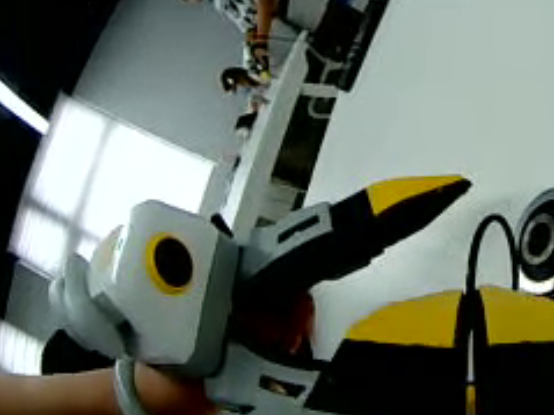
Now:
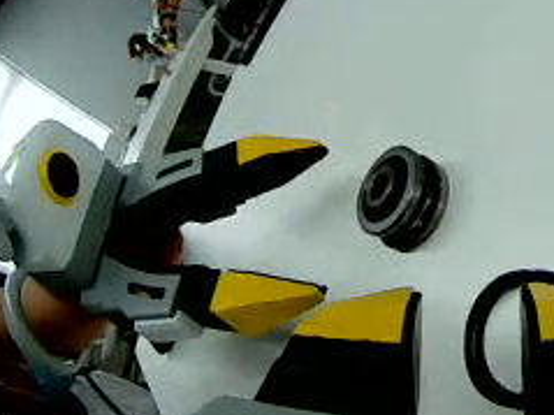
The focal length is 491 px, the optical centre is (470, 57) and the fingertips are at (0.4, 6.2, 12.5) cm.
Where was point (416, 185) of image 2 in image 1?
out of view
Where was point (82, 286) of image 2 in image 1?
[206, 375]
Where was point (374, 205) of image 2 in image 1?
[536, 262]
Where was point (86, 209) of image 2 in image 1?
[204, 296]
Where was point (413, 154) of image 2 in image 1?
out of view
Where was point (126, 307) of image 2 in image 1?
[259, 402]
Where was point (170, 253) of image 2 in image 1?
[301, 317]
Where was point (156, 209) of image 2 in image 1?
[281, 274]
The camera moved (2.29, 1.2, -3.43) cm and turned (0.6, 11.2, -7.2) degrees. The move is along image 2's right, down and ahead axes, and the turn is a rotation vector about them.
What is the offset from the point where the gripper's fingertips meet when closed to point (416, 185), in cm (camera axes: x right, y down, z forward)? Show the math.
Match in image 1: out of view, so can't triangulate
Depth ≈ 19.0 cm
Right of the camera = (x - centre x) · depth / focal length = (416 - 470) · 19.0 / 491 = -2.1 cm
Down from the camera = (y - centre y) · depth / focal length = (185 - 57) · 19.0 / 491 = 5.0 cm
From the fingertips = (right, down, depth) - fingertips = (-2.1, 5.0, 19.0) - (0.4, 6.2, 12.5) = (-2.5, -1.2, 6.5) cm
Between the fingers? no
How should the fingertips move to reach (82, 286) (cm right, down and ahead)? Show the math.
Match in image 1: (206, 375)
Lens distortion: too large to triangulate
Depth ≈ 16.2 cm
Right of the camera ≈ -18.8 cm
Down from the camera ≈ 11.1 cm
From the fingertips = (right, down, depth) - fingertips = (-18.8, 11.1, 16.2) - (0.4, 6.2, 12.5) = (-19.2, 4.9, 3.7) cm
Between the fingers? no
